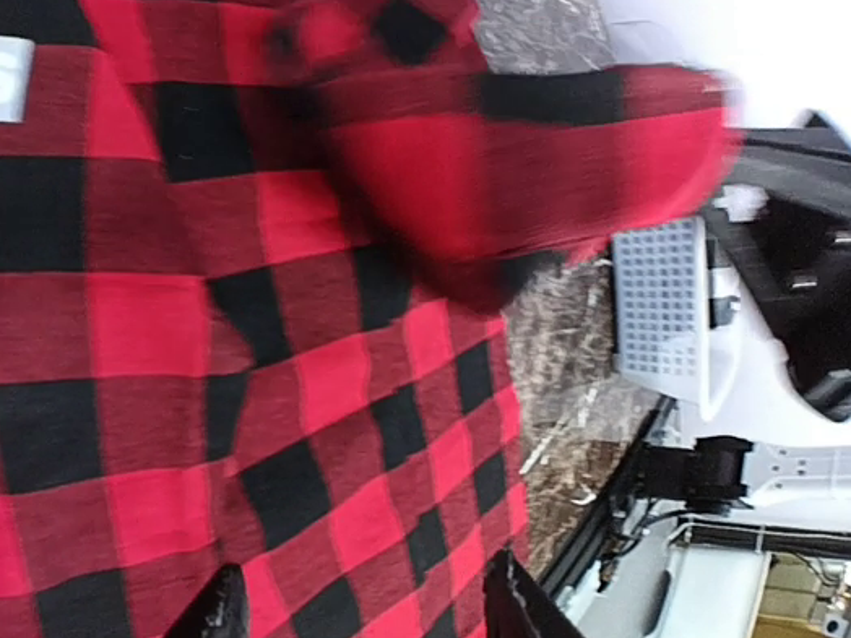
### Fingertips to the flannel @ 177,328: how far? Measure in mm. A rough figure will do. Say it as you would aloud.
one hundred thirteen millimetres

